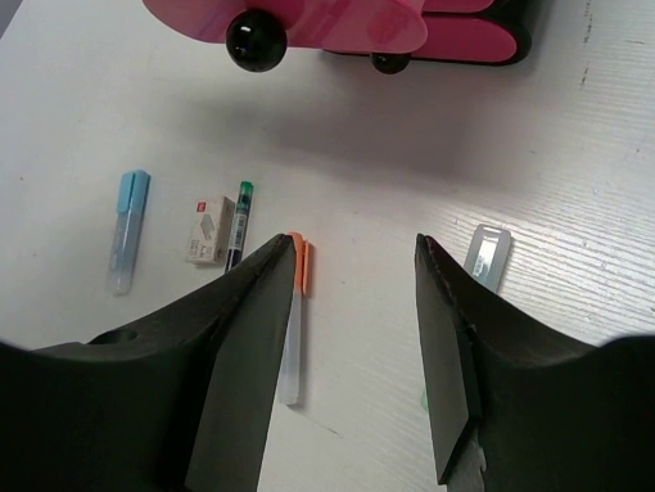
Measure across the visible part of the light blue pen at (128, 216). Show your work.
True size ≈ 11.6 cm
Opposite edges: (116, 295), (136, 172)
Size in the image = √((136 − 116)² + (295 − 172)²) = 125 px
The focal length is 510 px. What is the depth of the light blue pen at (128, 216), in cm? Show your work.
Distance = focal length × true size ÷ size in the image = 510 × 11.6 ÷ 125 = 47.3 cm
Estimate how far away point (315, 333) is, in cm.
35.5
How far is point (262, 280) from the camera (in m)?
0.108
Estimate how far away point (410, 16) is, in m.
0.215
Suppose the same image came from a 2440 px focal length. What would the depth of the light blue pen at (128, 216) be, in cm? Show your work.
Distance = focal length × true size ÷ size in the image = 2440 × 11.6 ÷ 125 = 226.4 cm
